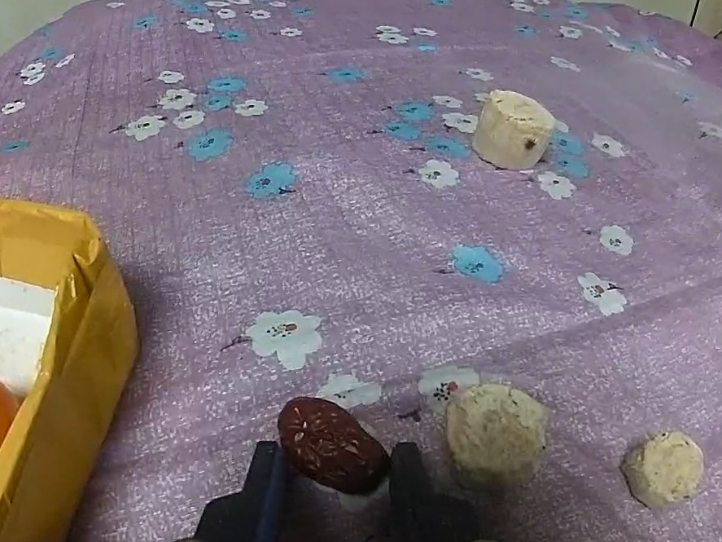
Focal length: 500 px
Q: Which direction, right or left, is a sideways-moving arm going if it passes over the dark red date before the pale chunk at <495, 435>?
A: Right
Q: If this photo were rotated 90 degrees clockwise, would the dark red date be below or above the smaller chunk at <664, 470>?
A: Above
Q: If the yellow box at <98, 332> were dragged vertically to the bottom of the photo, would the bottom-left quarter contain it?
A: Yes
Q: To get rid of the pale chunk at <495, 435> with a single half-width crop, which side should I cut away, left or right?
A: Right
